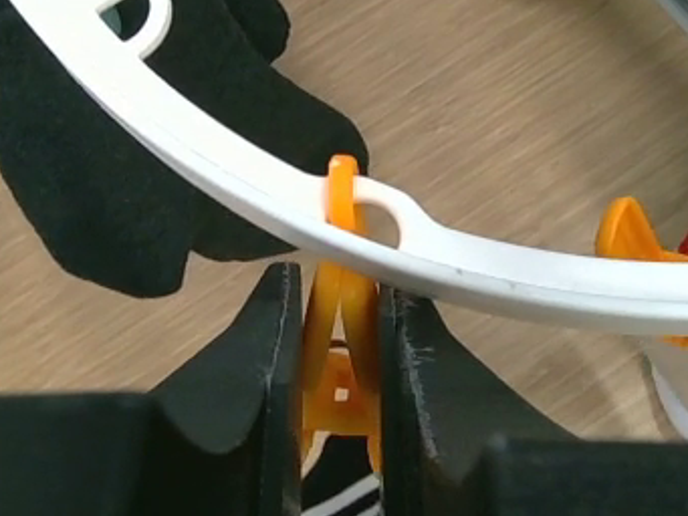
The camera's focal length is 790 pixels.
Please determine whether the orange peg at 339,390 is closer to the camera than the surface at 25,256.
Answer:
yes
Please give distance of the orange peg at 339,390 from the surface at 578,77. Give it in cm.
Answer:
Best guess: 46.0 centimetres.
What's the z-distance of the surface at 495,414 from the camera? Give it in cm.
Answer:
I'd estimate 8.3 centimetres.
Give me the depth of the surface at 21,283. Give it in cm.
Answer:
Depth: 55.4 centimetres.
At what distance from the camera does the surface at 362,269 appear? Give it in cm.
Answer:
Somewhere near 12.3 centimetres.
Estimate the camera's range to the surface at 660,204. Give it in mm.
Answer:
510 millimetres or so.
